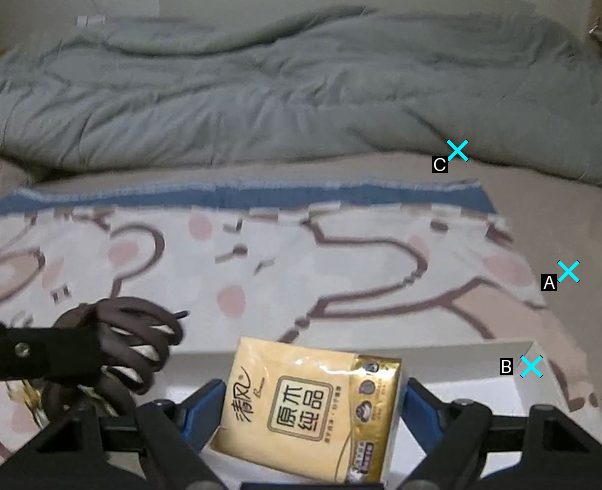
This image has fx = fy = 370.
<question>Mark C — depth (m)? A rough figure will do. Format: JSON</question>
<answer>{"estimate_m": 0.64}</answer>
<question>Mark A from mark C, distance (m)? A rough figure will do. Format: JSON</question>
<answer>{"estimate_m": 0.33}</answer>
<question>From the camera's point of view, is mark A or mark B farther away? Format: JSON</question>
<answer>{"estimate": "mark A"}</answer>
